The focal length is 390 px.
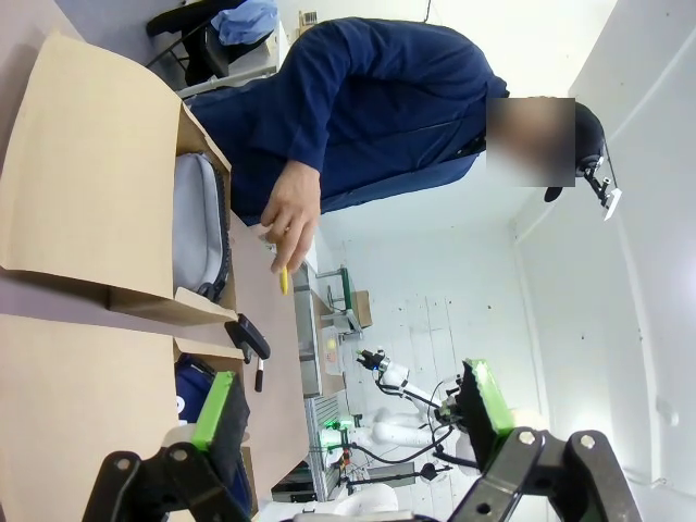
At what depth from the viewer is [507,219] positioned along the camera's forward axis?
147.91 inches

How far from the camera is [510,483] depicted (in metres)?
0.078

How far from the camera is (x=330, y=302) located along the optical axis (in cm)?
251.1

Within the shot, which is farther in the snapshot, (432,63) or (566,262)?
(566,262)

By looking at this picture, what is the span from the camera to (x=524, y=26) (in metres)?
1.903

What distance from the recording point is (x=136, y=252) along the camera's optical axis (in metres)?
0.313

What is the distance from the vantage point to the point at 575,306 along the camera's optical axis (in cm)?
276.3

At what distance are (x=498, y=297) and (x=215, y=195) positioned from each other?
3.661 meters

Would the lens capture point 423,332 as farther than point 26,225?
Yes

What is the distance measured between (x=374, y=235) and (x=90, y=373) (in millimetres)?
3652

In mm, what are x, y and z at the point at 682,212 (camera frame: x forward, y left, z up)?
(1557, -1794, 291)

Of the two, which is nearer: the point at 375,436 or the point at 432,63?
the point at 432,63

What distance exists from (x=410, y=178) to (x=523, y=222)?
3140mm

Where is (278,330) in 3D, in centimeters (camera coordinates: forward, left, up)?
(102.1, 18.2, -16.6)

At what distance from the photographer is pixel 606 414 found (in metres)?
2.314

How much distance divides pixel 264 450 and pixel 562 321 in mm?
2969

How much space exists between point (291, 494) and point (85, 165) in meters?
2.078

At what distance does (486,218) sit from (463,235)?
30.8cm

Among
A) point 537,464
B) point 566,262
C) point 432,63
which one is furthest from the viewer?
point 566,262

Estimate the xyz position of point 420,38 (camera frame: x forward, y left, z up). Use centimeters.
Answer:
(61.2, -12.8, 40.5)

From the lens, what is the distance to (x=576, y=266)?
2727mm

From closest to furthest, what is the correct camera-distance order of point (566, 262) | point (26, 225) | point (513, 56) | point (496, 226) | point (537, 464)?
1. point (537, 464)
2. point (26, 225)
3. point (513, 56)
4. point (566, 262)
5. point (496, 226)

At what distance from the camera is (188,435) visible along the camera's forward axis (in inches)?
3.87
